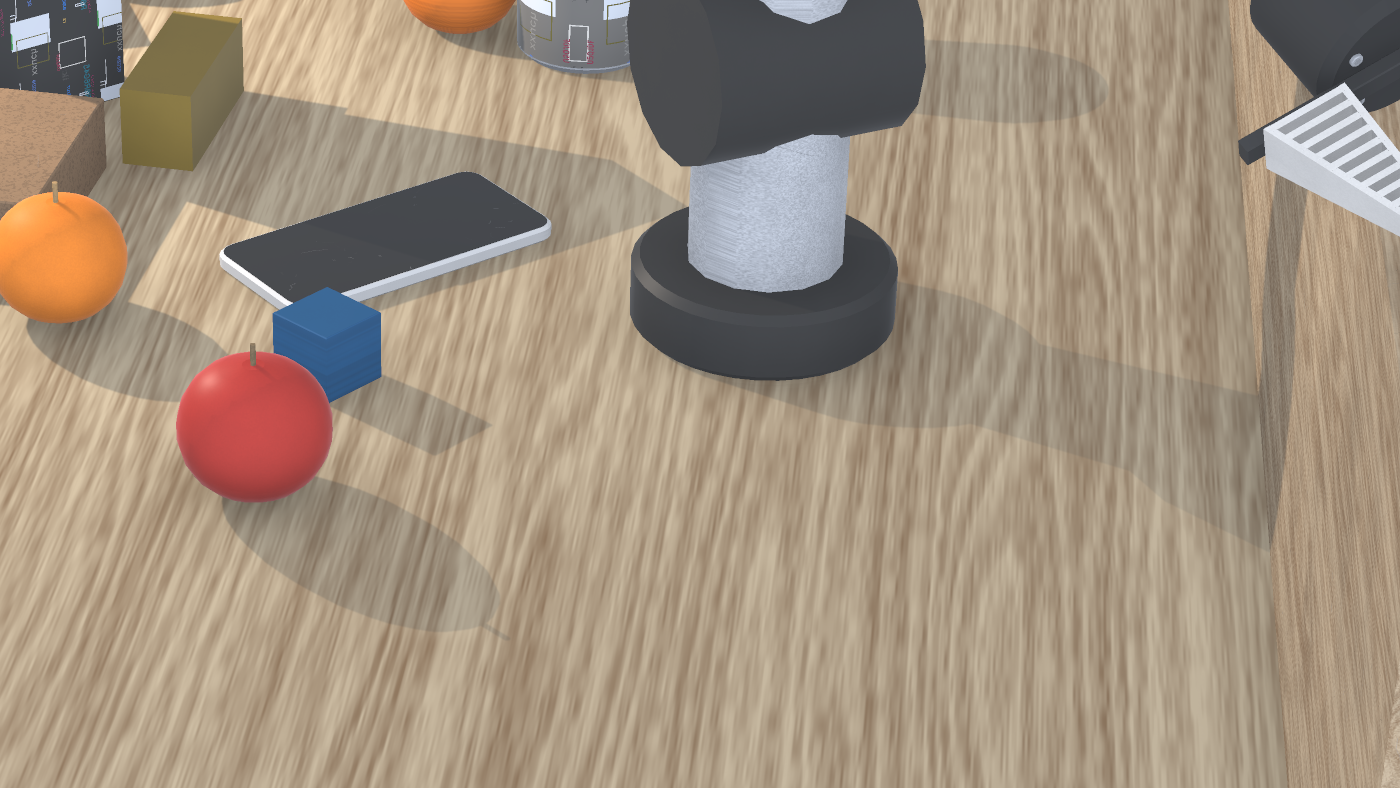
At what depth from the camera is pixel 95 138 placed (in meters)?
2.011

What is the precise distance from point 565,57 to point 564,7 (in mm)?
29

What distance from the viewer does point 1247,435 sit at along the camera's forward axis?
1845 mm

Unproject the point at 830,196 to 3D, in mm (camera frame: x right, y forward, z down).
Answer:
(61, 1865, -92)

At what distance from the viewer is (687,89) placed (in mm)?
1823

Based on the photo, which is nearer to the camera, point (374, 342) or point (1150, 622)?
point (1150, 622)

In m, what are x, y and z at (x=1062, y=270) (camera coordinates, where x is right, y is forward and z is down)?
(0.180, 1.978, -0.061)

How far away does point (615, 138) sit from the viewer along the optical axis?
2.087 m

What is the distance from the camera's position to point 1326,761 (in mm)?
1469

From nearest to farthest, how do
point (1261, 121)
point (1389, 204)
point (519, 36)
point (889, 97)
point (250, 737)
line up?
point (1389, 204)
point (250, 737)
point (889, 97)
point (1261, 121)
point (519, 36)

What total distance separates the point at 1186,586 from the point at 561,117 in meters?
0.523

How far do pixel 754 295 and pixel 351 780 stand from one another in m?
0.385

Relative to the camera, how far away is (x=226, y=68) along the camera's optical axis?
2.080m

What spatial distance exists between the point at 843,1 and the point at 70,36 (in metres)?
0.469

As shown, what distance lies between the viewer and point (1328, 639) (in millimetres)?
1492

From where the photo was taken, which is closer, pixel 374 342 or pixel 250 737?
pixel 250 737

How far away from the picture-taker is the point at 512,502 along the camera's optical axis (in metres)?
1.772

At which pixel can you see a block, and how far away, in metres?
(331, 340), 1.825 metres
